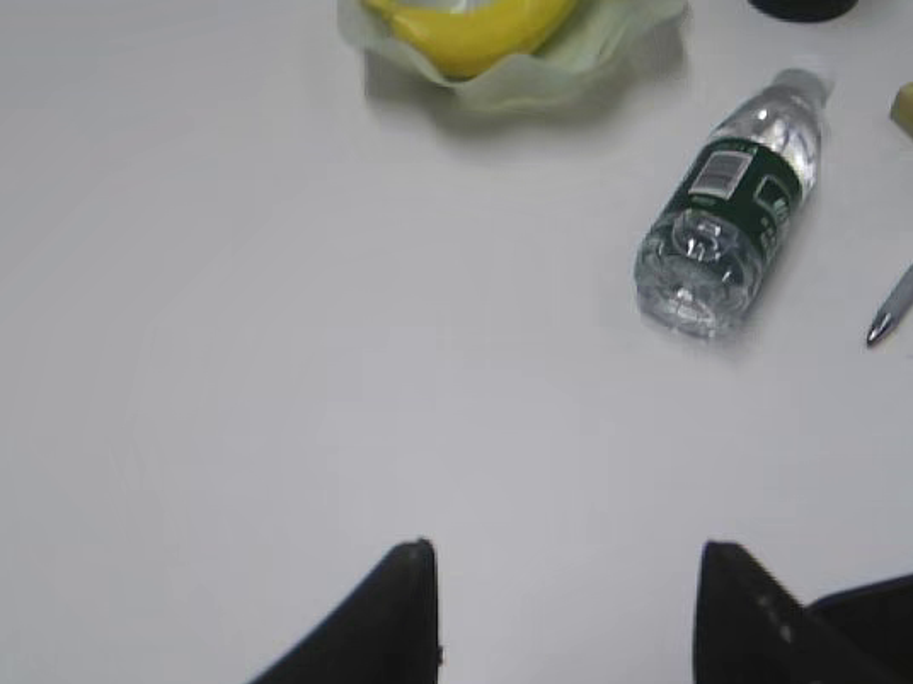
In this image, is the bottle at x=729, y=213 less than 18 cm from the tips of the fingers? Nope
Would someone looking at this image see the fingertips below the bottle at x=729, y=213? Yep
